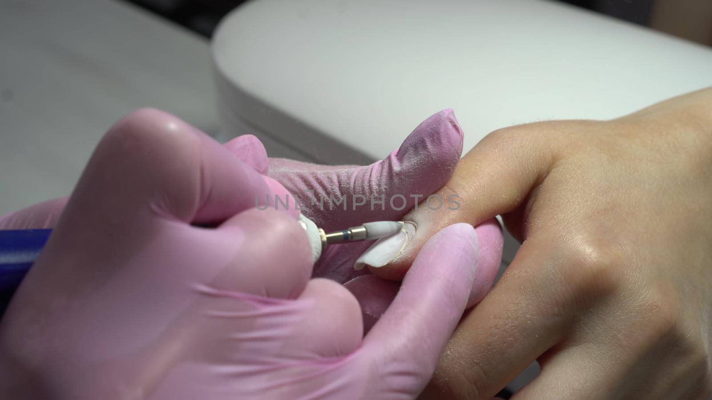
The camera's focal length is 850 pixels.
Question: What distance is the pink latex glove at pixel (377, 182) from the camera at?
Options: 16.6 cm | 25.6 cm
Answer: 16.6 cm

